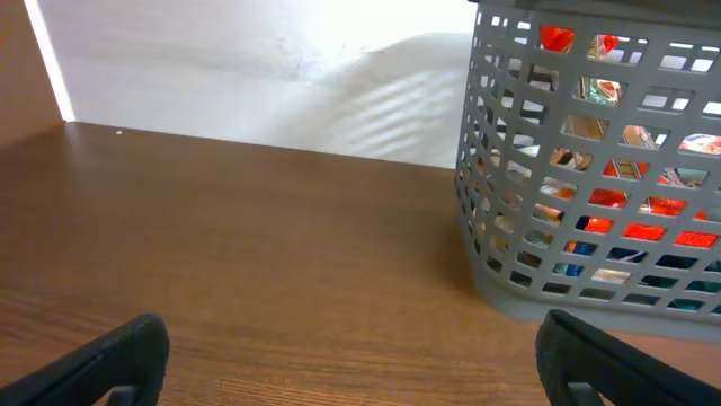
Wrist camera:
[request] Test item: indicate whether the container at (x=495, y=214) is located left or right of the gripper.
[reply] right
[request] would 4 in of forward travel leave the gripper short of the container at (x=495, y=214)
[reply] yes
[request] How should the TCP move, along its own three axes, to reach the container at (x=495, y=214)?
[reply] right by 4.4 in, down by 2.7 in, forward by 7.8 in
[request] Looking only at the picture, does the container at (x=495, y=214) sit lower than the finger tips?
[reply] no
